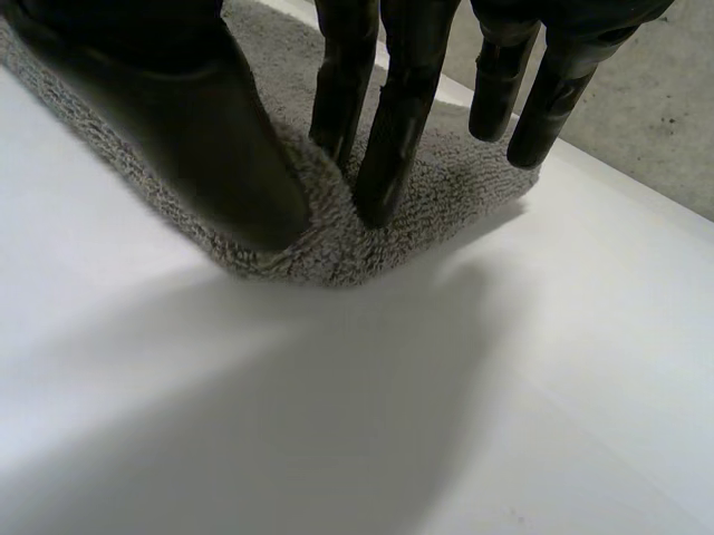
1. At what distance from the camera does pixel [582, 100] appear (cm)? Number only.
58.8
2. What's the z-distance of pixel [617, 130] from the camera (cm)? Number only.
57.1
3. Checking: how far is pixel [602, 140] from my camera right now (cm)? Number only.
58.4
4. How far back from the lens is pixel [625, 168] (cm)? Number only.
57.4
